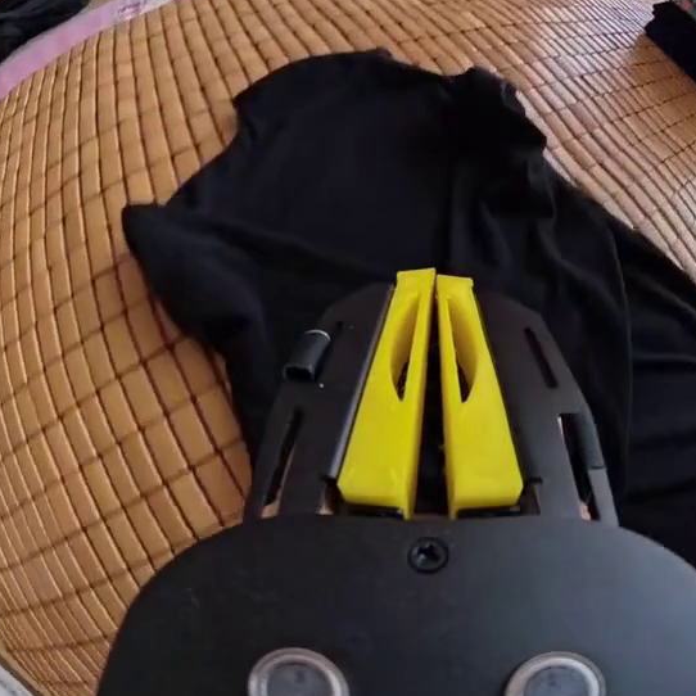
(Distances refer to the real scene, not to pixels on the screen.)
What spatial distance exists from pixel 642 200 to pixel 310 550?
38.0cm

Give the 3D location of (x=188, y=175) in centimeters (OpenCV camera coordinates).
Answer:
(-13.4, -12.7, 25.7)

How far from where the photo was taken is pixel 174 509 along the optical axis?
0.710 ft

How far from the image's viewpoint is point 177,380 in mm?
230

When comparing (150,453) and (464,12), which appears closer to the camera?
(150,453)

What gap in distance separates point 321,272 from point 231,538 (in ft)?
0.622

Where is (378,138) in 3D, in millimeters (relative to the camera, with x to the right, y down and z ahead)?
(17, -163, 252)

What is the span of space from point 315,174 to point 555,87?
28.6 cm

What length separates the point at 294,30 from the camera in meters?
0.288

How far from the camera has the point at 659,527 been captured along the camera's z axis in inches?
7.59

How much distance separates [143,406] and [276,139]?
212 mm

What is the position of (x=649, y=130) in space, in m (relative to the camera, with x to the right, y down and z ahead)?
(0.343, -0.246, 0.265)

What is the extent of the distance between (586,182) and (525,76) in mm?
146

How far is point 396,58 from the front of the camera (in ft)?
0.910

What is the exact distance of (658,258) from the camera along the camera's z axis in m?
0.223

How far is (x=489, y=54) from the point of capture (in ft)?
0.919

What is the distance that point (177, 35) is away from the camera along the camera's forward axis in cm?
29.3

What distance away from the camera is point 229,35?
0.949ft

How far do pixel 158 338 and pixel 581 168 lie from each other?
377 mm

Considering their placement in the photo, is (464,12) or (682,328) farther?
(464,12)
